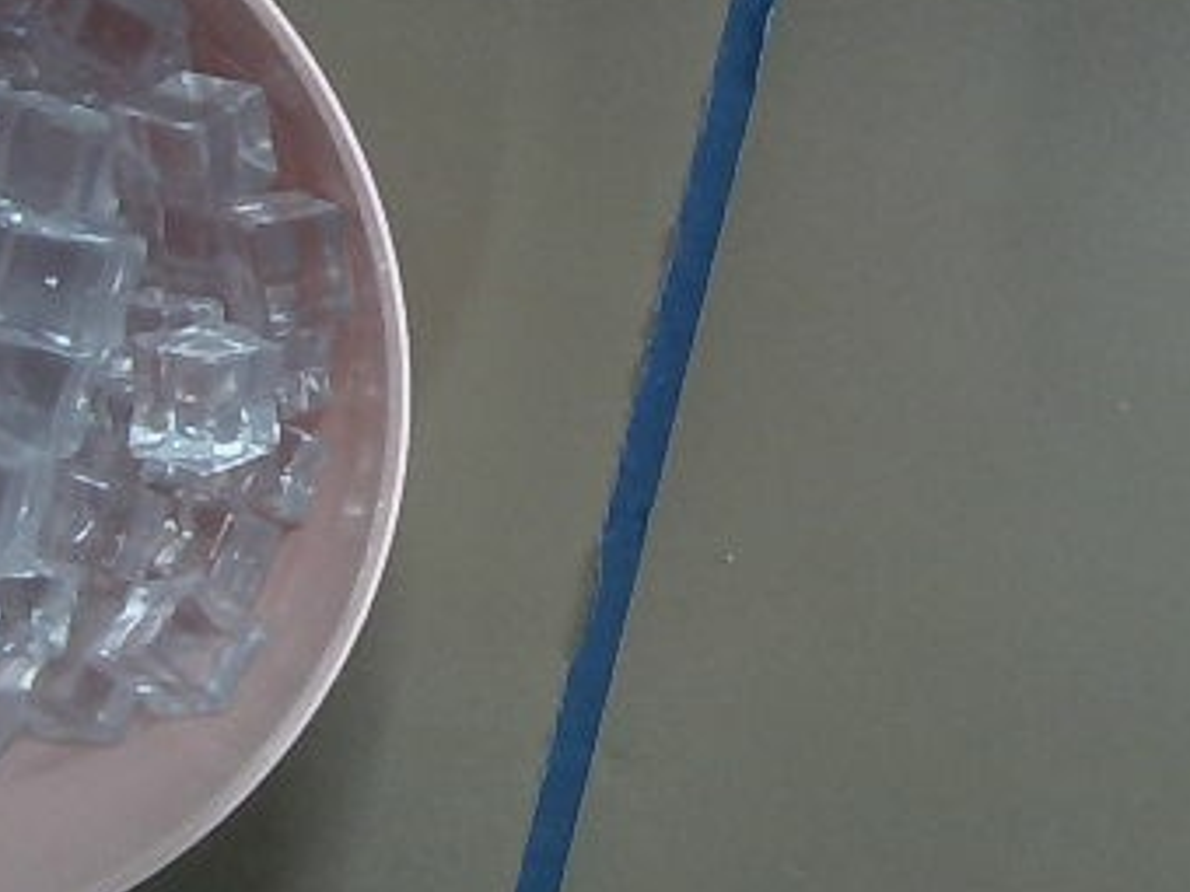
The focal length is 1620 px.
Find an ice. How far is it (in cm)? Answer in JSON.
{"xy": [204, 383], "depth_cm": 31.3}
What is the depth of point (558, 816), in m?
0.373
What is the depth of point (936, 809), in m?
0.375
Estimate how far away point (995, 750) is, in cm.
37.4
